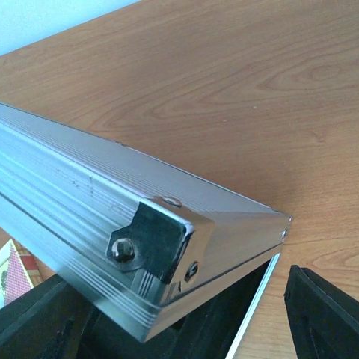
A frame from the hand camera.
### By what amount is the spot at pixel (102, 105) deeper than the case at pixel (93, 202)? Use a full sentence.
Subtracting the depth of the case at pixel (93, 202) from that of the spot at pixel (102, 105) gives 341 millimetres.

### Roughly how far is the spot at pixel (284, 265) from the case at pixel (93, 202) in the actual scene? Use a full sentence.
The distance of the spot at pixel (284, 265) from the case at pixel (93, 202) is about 243 millimetres.

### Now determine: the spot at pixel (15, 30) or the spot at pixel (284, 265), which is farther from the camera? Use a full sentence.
Measured from the camera, the farther of the spot at pixel (15, 30) and the spot at pixel (284, 265) is the spot at pixel (15, 30).

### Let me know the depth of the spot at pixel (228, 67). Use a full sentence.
The spot at pixel (228, 67) has a depth from the camera of 355 millimetres.

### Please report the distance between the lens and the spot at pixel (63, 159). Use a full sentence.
The spot at pixel (63, 159) has a depth from the camera of 90 millimetres.

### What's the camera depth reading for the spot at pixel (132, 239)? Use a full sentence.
The range from the camera to the spot at pixel (132, 239) is 74 millimetres.

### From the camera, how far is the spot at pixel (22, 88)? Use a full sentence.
The distance between the lens and the spot at pixel (22, 88) is 510 millimetres.

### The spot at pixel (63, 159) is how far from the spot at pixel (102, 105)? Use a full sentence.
Taking depth into account, the spot at pixel (102, 105) and the spot at pixel (63, 159) are 355 millimetres apart.

